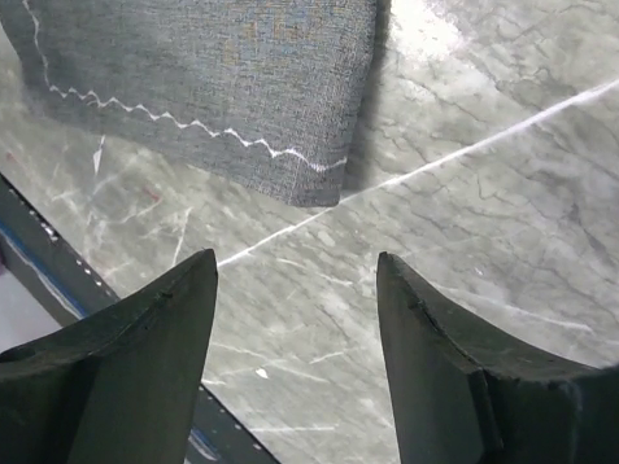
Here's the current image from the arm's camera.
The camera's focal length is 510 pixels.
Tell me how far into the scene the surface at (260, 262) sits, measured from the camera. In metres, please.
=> 0.29 metres
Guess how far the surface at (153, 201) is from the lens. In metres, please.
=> 0.32 metres
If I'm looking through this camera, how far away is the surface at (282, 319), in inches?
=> 12 inches
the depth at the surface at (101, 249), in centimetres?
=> 39 centimetres
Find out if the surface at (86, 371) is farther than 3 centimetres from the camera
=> yes
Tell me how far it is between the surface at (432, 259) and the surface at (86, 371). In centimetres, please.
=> 18 centimetres
